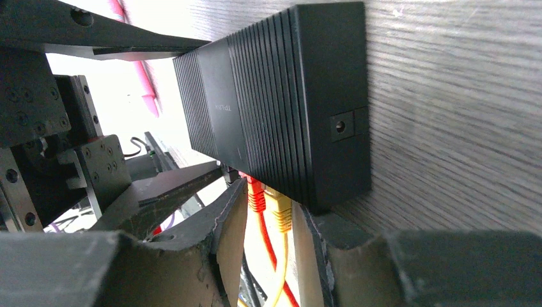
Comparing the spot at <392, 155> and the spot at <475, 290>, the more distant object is the spot at <392, 155>.
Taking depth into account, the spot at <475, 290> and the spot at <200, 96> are 0.155 m apart.
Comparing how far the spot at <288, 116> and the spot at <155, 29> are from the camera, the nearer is the spot at <288, 116>.
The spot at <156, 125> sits 0.474 m from the camera.
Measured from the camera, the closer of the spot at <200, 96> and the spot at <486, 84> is the spot at <486, 84>.
